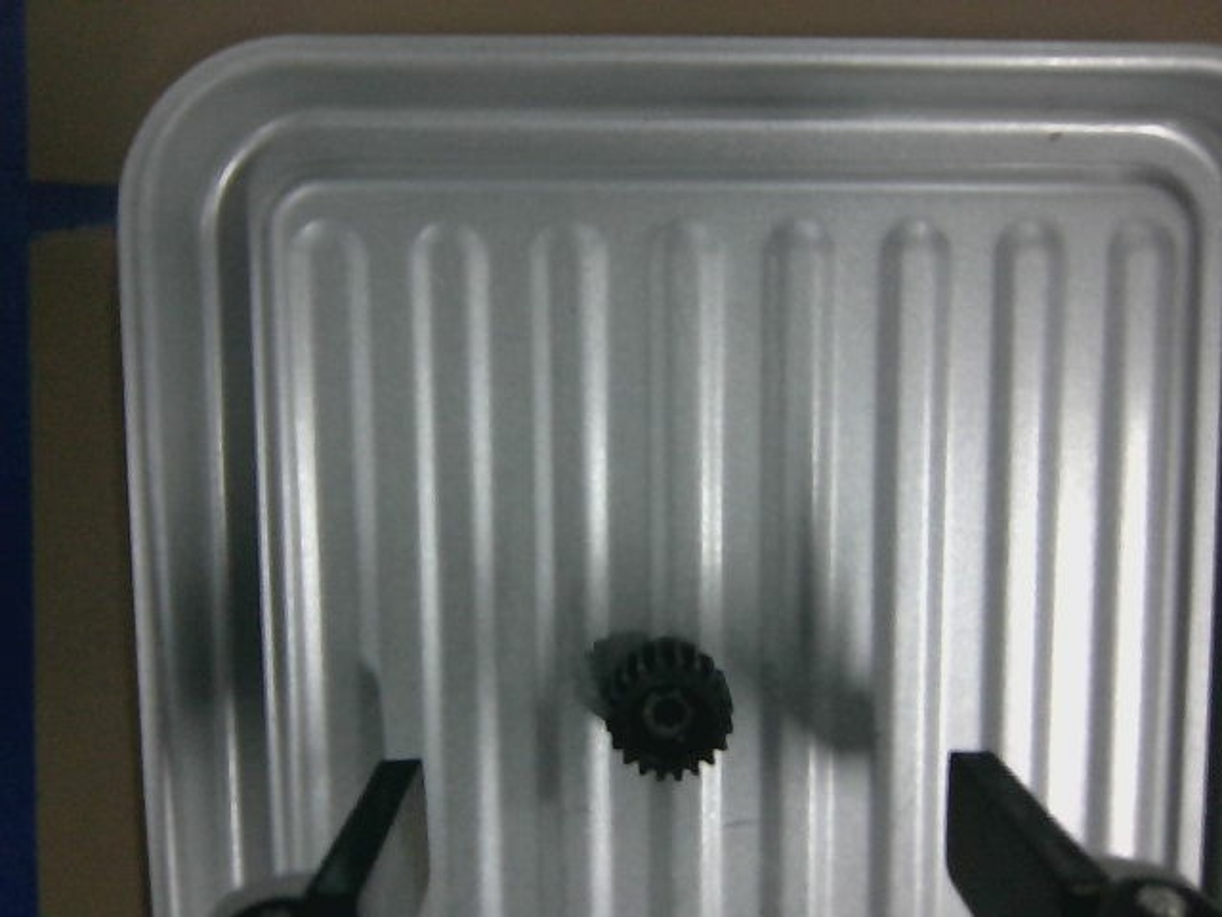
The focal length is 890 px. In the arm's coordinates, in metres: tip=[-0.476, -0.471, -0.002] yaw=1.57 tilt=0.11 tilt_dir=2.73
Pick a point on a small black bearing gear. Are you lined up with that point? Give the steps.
Small black bearing gear: pixel (663, 709)
Spot straight below the gripper: (678, 773)
Error right in the image ~ -0.003 m
Error up in the image ~ 0.015 m
Image right, in the arm's axes = (cos(yaw), sin(yaw)) = (cos(1.57), sin(1.57)) = (0.001, 1.000)
Image up, in the arm's axes = (-sin(yaw), cos(yaw)) = (-1.000, 0.001)
Move = error right * image right + error up * image up = -0.003 * (0.001, 1.000) + 0.015 * (-1.000, 0.001) = (-0.015, -0.003) m
Target = tip + move = (-0.476, -0.471) + (-0.015, -0.003) = (-0.491, -0.474) m
Length of the move = sqrt((-0.015)**2 + (-0.003)**2) = 0.015 m
Lined up (within 0.02 m)? 0.015 < 0.02, so yes
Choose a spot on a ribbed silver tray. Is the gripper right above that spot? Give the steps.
Ribbed silver tray: pixel (182, 383)
Spot straight below the gripper: (678, 773)
Error right in the image ~ -0.084 m
Error up in the image ~ 0.072 m
Image right, in the arm's axes = (cos(yaw), sin(yaw)) = (cos(1.57), sin(1.57)) = (0.001, 1.000)
Image up, in the arm's axes = (-sin(yaw), cos(yaw)) = (-1.000, 0.001)
Move = error right * image right + error up * image up = -0.084 * (0.001, 1.000) + 0.072 * (-1.000, 0.001) = (-0.072, -0.084) m
Target = tip + move = (-0.476, -0.471) + (-0.072, -0.084) = (-0.548, -0.555) m
Length of the move = sqrt((-0.072)**2 + (-0.084)**2) = 0.111 m
Lined up (within 0.02 m)? 0.111 >= 0.02, so no
